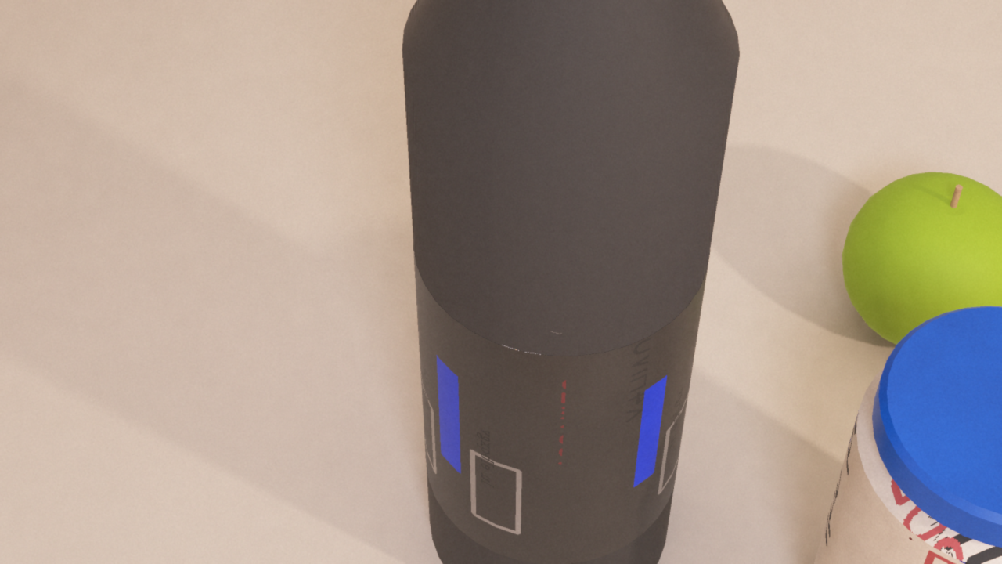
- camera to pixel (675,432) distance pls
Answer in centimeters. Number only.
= 53.1
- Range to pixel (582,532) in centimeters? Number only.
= 53.8
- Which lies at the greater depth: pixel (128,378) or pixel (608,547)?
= pixel (128,378)
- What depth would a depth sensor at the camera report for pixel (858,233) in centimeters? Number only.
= 63.7
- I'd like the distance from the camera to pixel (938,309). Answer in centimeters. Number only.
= 61.6
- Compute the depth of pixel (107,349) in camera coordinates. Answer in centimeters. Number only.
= 66.0
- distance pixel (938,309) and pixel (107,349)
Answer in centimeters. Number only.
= 32.3
